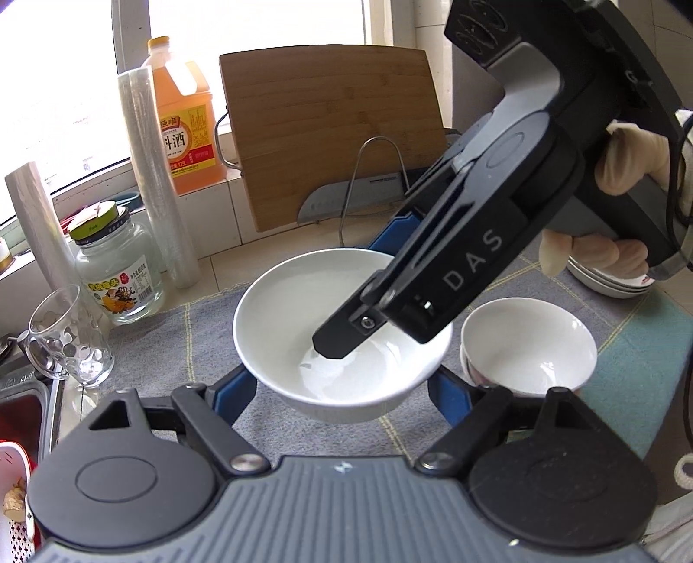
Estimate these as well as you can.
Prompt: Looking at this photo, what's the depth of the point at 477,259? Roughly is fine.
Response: 3 inches

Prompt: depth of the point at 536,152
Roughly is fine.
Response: 3 inches

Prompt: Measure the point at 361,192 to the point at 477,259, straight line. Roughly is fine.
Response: 15 inches

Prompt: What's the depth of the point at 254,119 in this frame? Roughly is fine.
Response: 14 inches

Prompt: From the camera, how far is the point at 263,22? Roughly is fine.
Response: 17 inches

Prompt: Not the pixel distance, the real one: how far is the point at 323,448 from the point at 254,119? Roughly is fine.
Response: 15 inches

